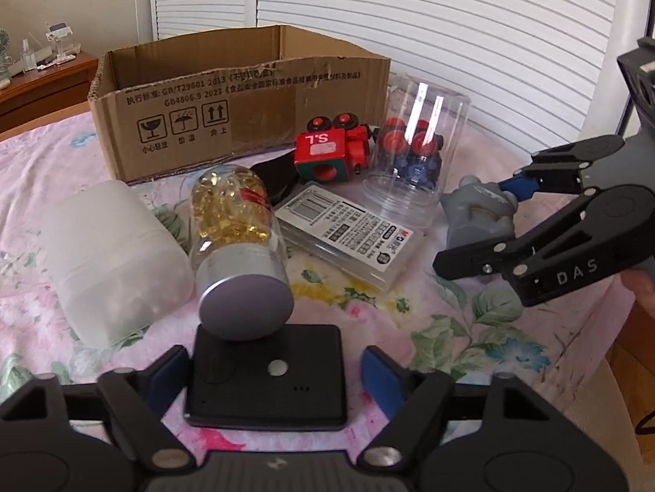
### Given the silver cap and the red toy vehicle at (333, 150), return the one farther from the camera. Answer in a sentence.
The red toy vehicle lies farther out.

### Does the red toy vehicle at (333, 150) measure wider than 3 cm across? True or false?
true

### How far does the camera sit from the barcode label at (311, 204)? Answer in a sentence.
The depth is 22.5 cm.

